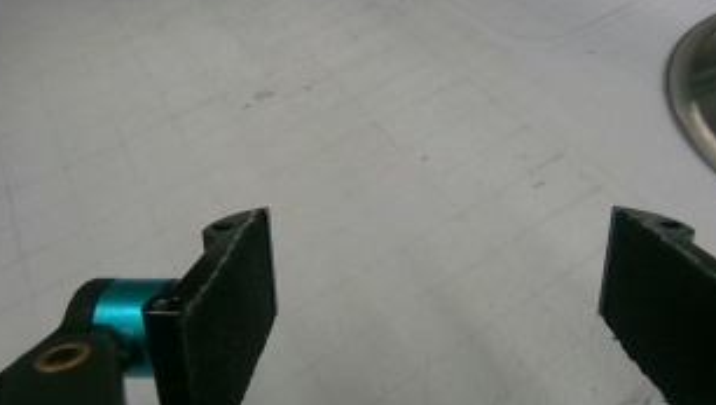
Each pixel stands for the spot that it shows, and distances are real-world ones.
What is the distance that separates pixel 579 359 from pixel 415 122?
0.112m

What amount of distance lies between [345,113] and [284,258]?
0.075 meters

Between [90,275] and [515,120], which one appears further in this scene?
[515,120]

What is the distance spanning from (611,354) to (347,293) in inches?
3.23

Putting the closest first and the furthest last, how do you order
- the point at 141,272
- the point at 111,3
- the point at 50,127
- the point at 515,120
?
the point at 141,272, the point at 515,120, the point at 50,127, the point at 111,3

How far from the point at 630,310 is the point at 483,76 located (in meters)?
0.154

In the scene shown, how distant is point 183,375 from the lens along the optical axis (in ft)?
0.232

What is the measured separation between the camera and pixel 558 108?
207 mm

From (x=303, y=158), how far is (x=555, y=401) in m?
0.128

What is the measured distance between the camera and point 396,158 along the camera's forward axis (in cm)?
20.1

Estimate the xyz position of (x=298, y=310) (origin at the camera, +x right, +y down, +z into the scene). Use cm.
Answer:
(-1.9, 3.5, 16.5)

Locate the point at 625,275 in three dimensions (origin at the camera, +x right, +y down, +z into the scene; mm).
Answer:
(51, 14, 94)

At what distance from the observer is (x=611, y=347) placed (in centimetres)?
14.3

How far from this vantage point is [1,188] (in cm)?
21.9

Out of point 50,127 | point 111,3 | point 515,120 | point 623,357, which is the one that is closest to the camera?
point 623,357

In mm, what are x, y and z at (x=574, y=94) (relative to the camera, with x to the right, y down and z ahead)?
(91, -45, 211)

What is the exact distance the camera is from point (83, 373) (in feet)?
0.203

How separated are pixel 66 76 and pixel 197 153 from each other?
0.334 ft

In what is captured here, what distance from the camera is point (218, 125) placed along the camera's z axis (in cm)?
22.7

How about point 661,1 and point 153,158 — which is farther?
point 661,1

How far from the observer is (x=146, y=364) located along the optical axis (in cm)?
7.4

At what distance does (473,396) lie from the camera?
140 mm

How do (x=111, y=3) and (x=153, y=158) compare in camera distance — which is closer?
(x=153, y=158)
